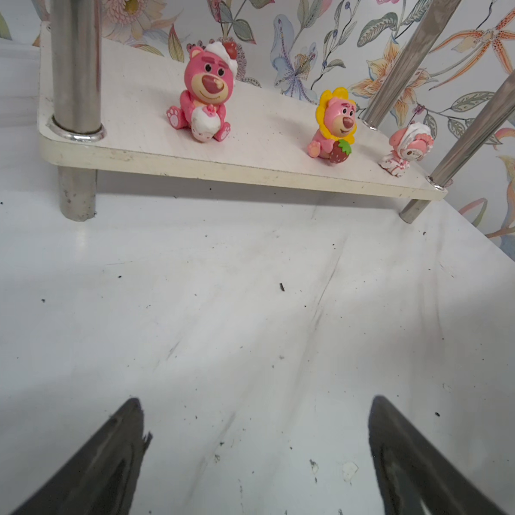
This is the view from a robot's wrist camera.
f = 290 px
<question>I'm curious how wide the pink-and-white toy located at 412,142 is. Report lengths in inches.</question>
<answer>roughly 1.6 in</answer>
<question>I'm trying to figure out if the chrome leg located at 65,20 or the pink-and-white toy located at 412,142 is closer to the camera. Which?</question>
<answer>the chrome leg</answer>
